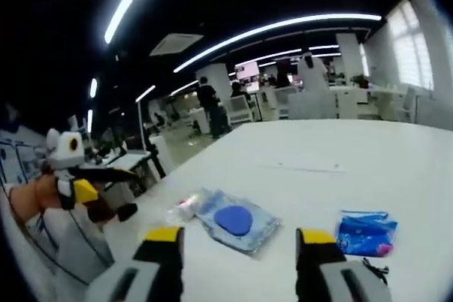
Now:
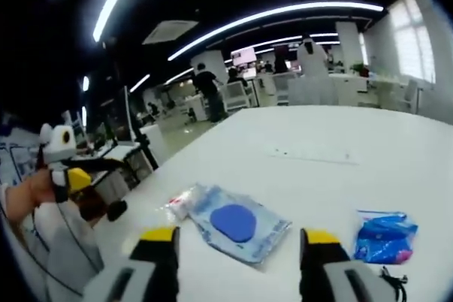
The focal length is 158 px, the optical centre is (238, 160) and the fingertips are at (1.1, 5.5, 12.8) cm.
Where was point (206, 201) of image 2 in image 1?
[211, 204]
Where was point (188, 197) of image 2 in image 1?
[195, 200]
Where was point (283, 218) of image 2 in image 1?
[275, 216]
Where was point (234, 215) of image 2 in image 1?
[234, 214]
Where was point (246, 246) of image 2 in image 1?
[243, 238]
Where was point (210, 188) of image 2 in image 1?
[215, 193]
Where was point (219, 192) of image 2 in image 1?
[222, 196]
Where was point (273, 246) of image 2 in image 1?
[265, 237]
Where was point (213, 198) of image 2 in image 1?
[217, 201]
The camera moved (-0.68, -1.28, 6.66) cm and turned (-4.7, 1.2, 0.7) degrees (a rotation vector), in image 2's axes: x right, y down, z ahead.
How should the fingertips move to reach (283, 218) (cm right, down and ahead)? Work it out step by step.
Match in image 1: (275, 216)
Lens distortion: small
Corrected for the turn = (275, 216) rotated by (4.7, -1.2, -0.7) degrees = (271, 201)
Disparity in y = 201 − 218 = -17 px
Pixels from centre = 201 − 160 = 41 px
Depth = (focal length × move down − pixels from centre × move ahead) / disparity = (158 × (-1.28) − 41 × 6.66) / (-17) = (-202.24 − 273.06) / (-17) = -475.3 / (-17) = 28.0 cm
Right of the camera ≈ 8.7 cm
Down from the camera ≈ 11.0 cm
From the fingertips = (right, down, depth) − fingertips = (8.7, 11.0, 28.0) − (1.1, 5.5, 12.8) = (7.6, 5.5, 15.2) cm
Would the fingertips close on that exact spot? no
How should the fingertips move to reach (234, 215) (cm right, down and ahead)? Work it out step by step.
Match in image 1: (234, 214)
Lens distortion: small
Corrected for the turn = (234, 214) rotated by (4.7, -1.2, -0.7) degrees = (231, 200)
Disparity in y = 200 − 215 = -15 px
Pixels from centre = 200 − 160 = 40 px
Depth = (focal length × move down − pixels from centre × move ahead) / disparity = (158 × (-1.28) − 40 × 6.66) / (-15) = (-202.24 − 266.4) / (-15) = -468.64 / (-15) = 31.2 cm
Right of the camera ≈ -0.8 cm
Down from the camera ≈ 11.2 cm
From the fingertips = (right, down, depth) − fingertips = (-0.8, 11.2, 31.2) − (1.1, 5.5, 12.8) = (-1.9, 5.7, 18.4) cm
Would the fingertips close on that exact spot? no
